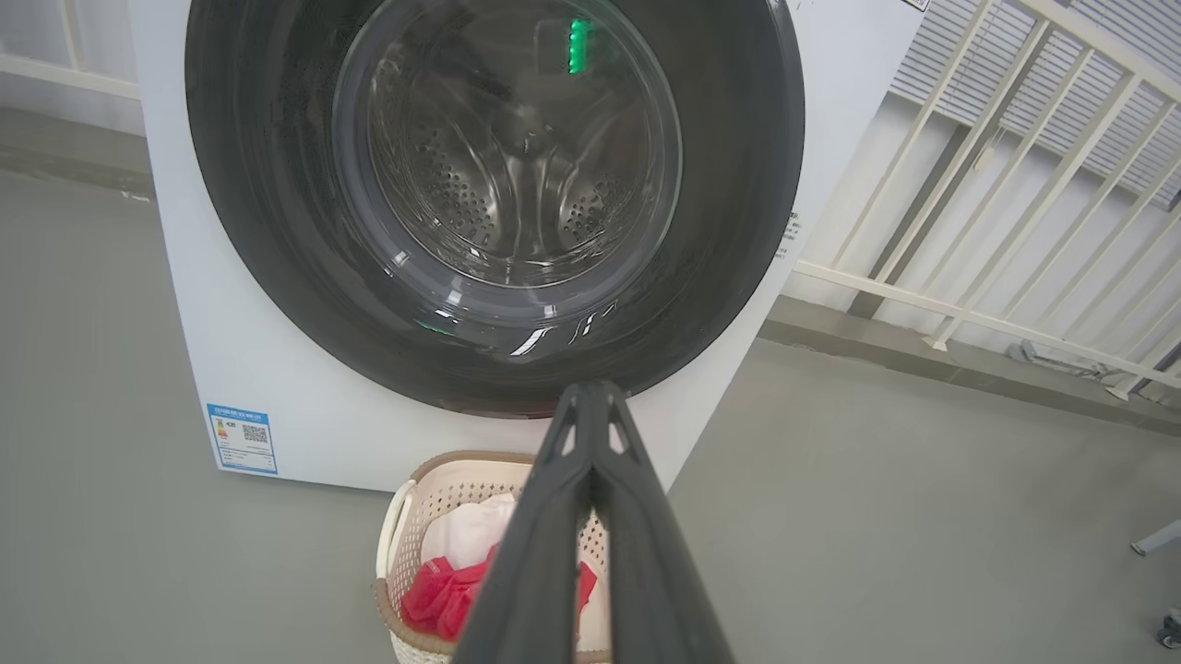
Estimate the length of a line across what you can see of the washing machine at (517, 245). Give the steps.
True size: about 60.2 cm
Endpoints: (166, 245), (802, 245)
Size in pixels = 802 - 166 = 636 px
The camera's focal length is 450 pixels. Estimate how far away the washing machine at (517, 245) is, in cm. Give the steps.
Depth = focal length * true size / size in pixels = 450 * 60.2 / 636 = 42.6 cm
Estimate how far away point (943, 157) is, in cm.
134.1
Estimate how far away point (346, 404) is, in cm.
51.0
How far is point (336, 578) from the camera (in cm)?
49.7
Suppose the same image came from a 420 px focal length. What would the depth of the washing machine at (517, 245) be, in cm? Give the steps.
Depth = focal length * true size / size in pixels = 420 * 60.2 / 636 = 39.8 cm
